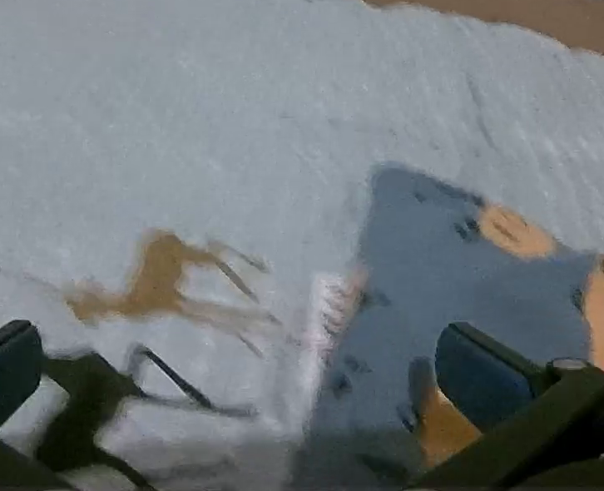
The additional distance from the camera to the spot at (534, 37), beyond the spot at (155, 94), is nineteen centimetres.
The distance between the camera and the spot at (146, 245) comes out to twenty-seven centimetres.
The distance between the lens and the spot at (51, 253) is twenty-six centimetres.
The camera sees the spot at (278, 130) at a depth of forty centimetres.
Between the spot at (466, 349) and the spot at (155, 32), the object deeper in the scene is the spot at (155, 32).
The spot at (155, 94) and the spot at (155, 32) sit about twelve centimetres from each other.
